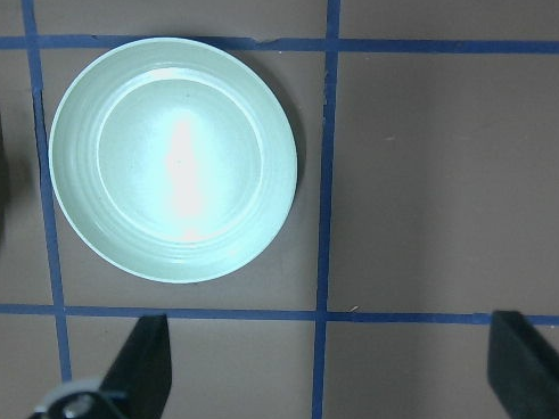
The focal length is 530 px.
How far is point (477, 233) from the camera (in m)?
0.46
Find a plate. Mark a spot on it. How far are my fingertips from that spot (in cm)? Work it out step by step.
Where the fingertips would meet: at (328, 323), depth ≈ 15.9 cm
Plate: at (173, 150), depth ≈ 43.8 cm
Ahead = object depth - fingertip depth = 43.8 - 15.9 = 27.9 cm
Right of the fingertips ≈ -10.7 cm
Down from the fingertips ≈ -7.4 cm
Distance = √(ahead² + right² + down²) = √(27.9² + (-10.7)² + (-7.4)²) = 30.8 cm
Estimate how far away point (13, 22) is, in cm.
41.8
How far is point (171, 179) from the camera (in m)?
0.44
